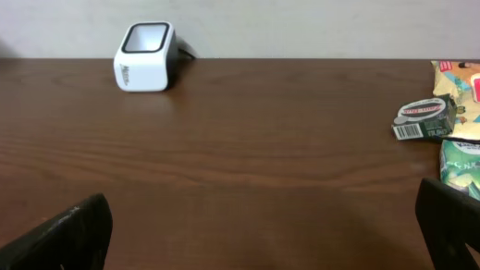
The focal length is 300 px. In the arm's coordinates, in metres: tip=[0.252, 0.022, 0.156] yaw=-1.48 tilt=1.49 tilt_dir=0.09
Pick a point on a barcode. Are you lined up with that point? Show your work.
Barcode: at (413, 131)
Going straight down, the gripper lands: below the picture
Offset right in the picture ≈ 0.186 m
Offset up in the picture ≈ 0.231 m
Picture right, in the arm's axes = (cos(yaw), sin(yaw)) = (cos(-1.48), sin(-1.48)) = (0.091, -0.996)
Picture up, in the arm's axes = (-sin(yaw), cos(yaw)) = (0.996, 0.091)
Move = offset right * picture right + offset up * picture up = 0.186 * (0.091, -0.996) + 0.231 * (0.996, 0.091) = (0.247, -0.164) m
New position = tip + move = (0.252, 0.022) + (0.247, -0.164) = (0.499, -0.142) m
Distance to move = sqrt(0.247^2 + (-0.164)^2) = 0.296 m
Lined up (within 0.02 m)? 0.296 >= 0.02, so no
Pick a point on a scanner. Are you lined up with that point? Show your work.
Scanner: at (145, 56)
Going straight down, the gripper lands: below the picture
Offset right in the picture ≈ -0.178 m
Offset up in the picture ≈ 0.385 m
Picture right, in the arm's axes = (cos(yaw), sin(yaw)) = (cos(-1.48), sin(-1.48)) = (0.091, -0.996)
Picture up, in the arm's axes = (-sin(yaw), cos(yaw)) = (0.996, 0.091)
Move = offset right * picture right + offset up * picture up = -0.178 * (0.091, -0.996) + 0.385 * (0.996, 0.091) = (0.367, 0.212) m
New position = tip + move = (0.252, 0.022) + (0.367, 0.212) = (0.619, 0.234) m
Distance to move = sqrt(0.367^2 + 0.212^2) = 0.424 m
Lined up (within 0.02 m)? 0.424 >= 0.02, so no
